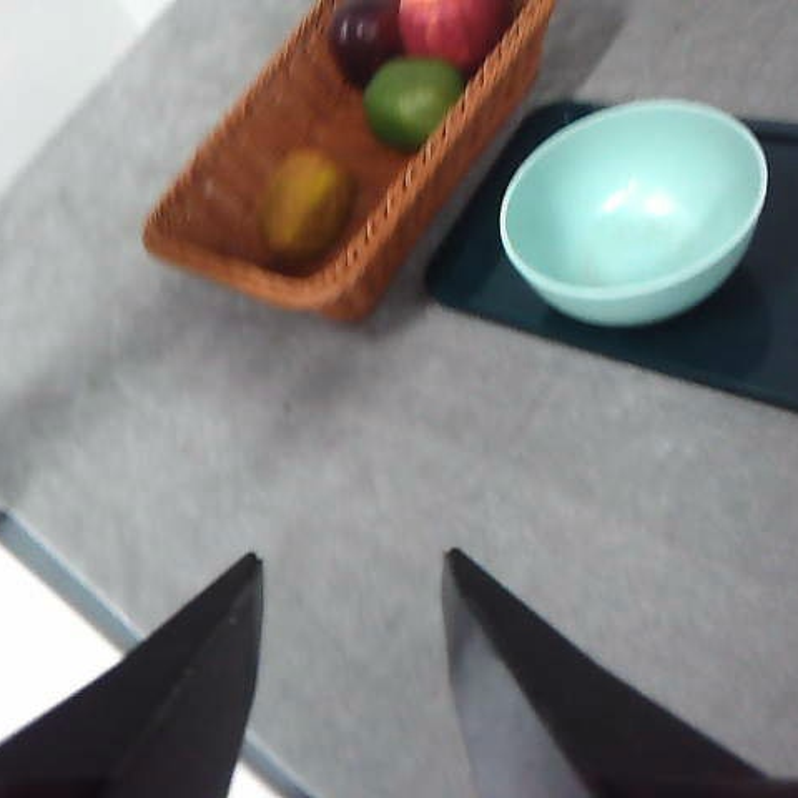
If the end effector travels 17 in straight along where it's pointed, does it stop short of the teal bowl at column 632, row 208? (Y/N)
N
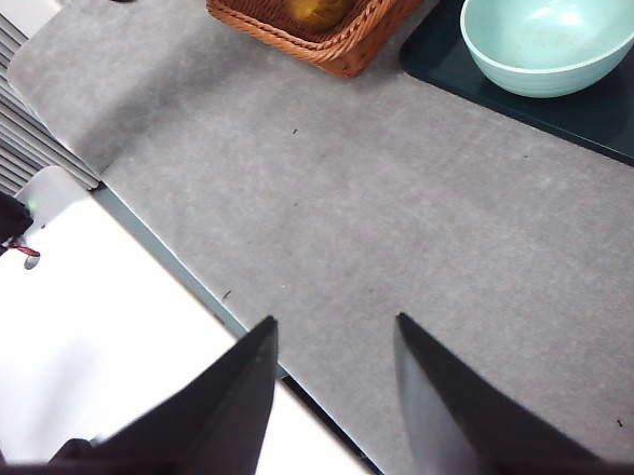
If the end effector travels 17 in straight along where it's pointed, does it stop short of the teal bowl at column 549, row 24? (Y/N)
N
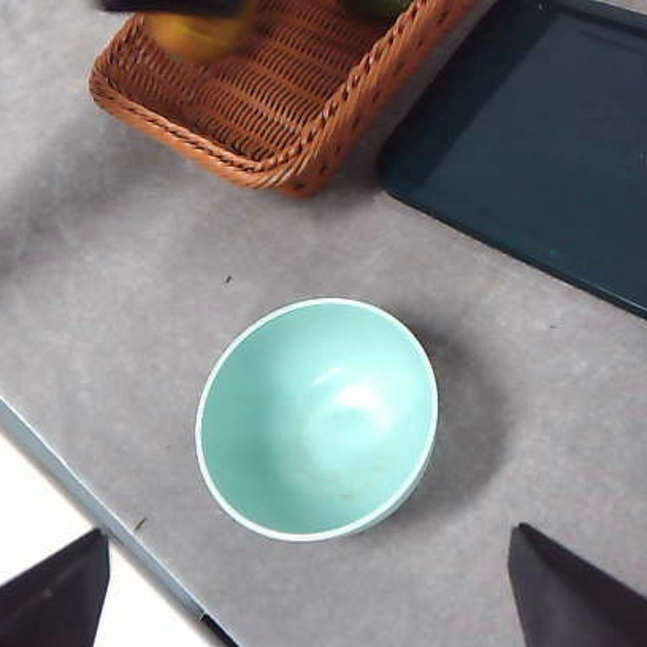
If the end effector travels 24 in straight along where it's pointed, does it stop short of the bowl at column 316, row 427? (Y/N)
N
